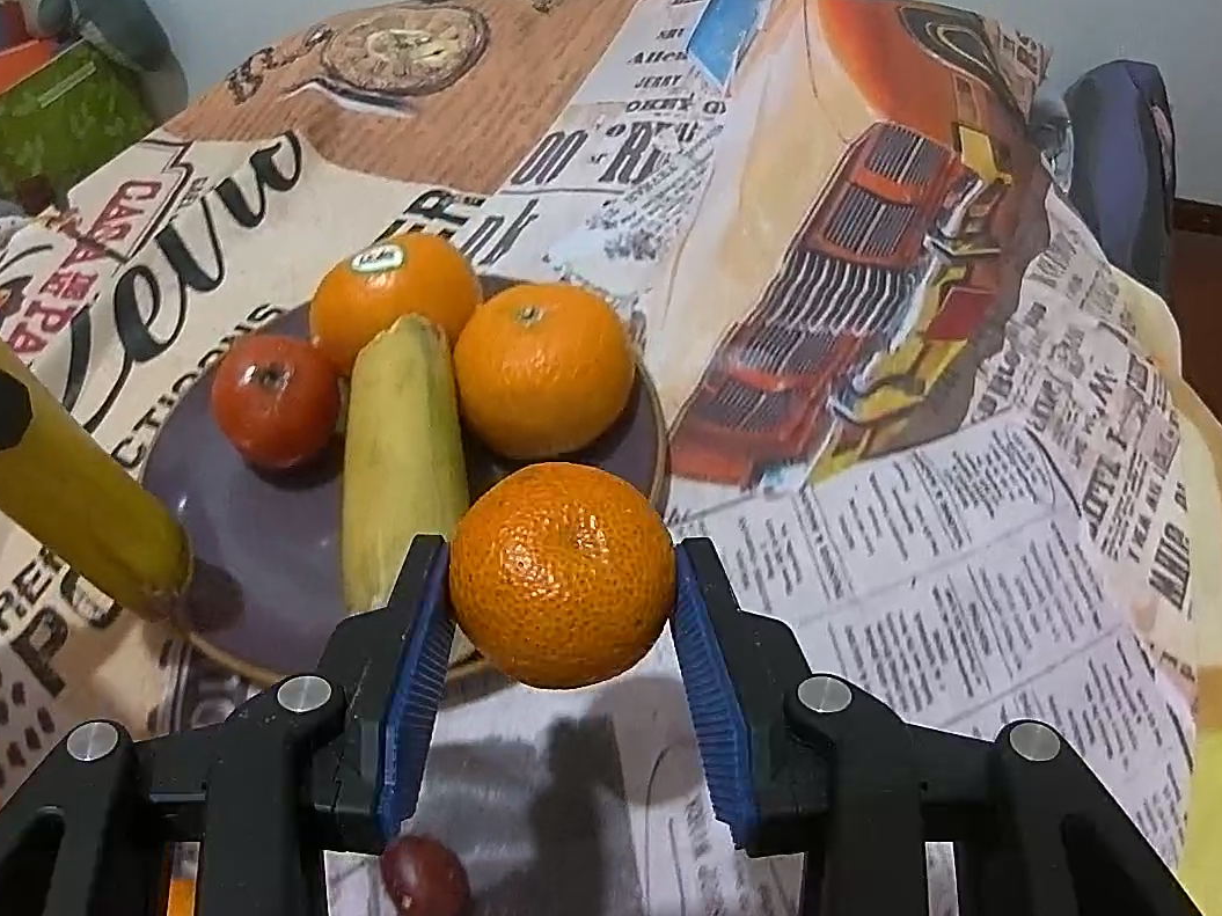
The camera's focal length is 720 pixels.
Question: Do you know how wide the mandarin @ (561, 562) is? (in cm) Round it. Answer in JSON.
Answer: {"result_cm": 3}

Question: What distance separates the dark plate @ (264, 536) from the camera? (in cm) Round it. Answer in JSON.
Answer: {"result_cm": 24}

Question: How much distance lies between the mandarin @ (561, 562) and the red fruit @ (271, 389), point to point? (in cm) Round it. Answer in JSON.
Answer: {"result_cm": 17}

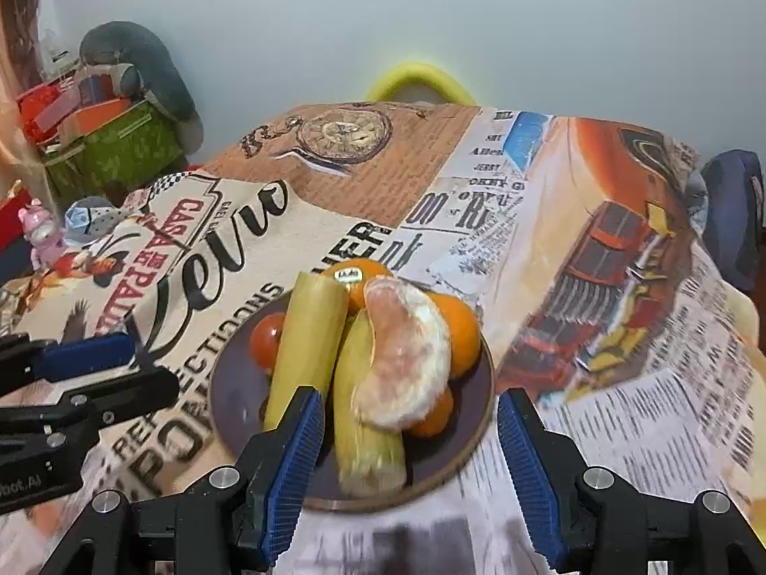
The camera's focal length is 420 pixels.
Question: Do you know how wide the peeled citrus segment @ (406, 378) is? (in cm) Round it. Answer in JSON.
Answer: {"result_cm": 4}

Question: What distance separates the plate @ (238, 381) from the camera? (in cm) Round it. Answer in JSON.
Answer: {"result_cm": 27}

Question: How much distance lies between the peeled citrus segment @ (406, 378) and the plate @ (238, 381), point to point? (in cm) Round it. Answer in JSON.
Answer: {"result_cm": 14}

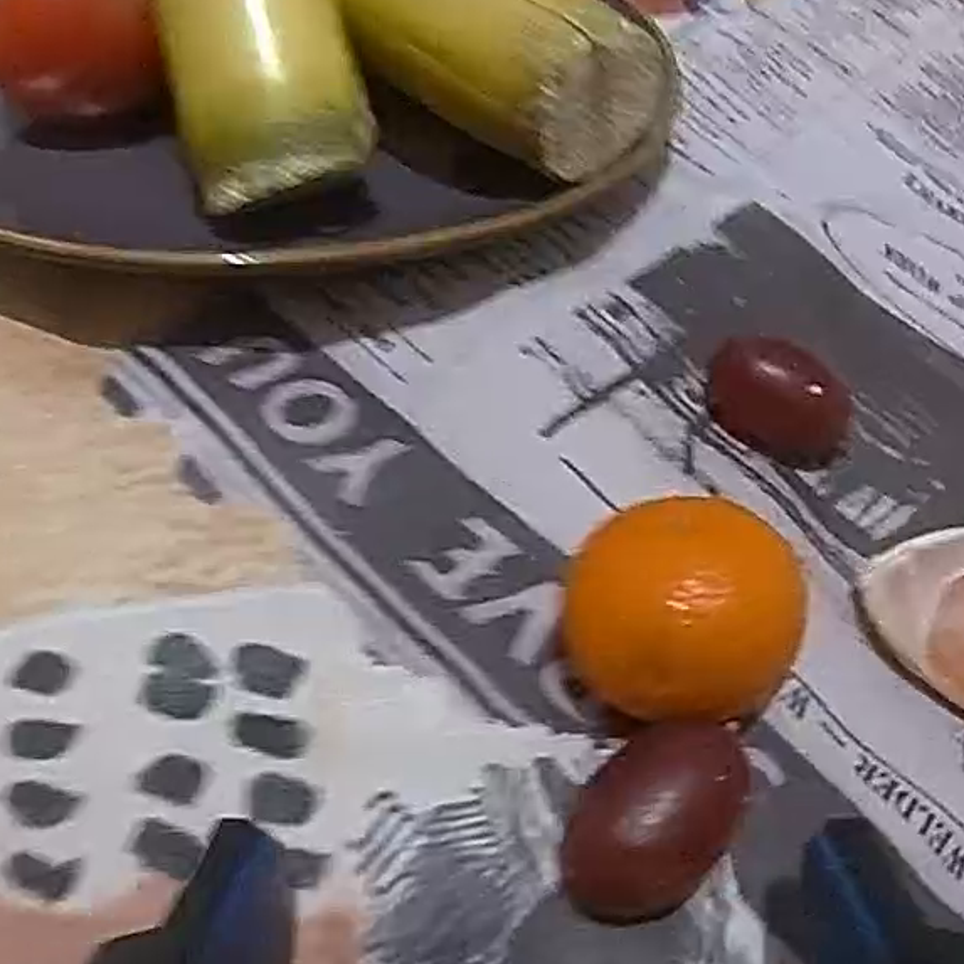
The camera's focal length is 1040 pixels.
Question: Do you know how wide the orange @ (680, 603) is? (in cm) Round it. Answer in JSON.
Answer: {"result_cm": 3}

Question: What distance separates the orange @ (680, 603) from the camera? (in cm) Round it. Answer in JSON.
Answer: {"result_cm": 13}

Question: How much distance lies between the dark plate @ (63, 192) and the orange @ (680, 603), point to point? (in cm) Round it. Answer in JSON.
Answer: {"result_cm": 15}

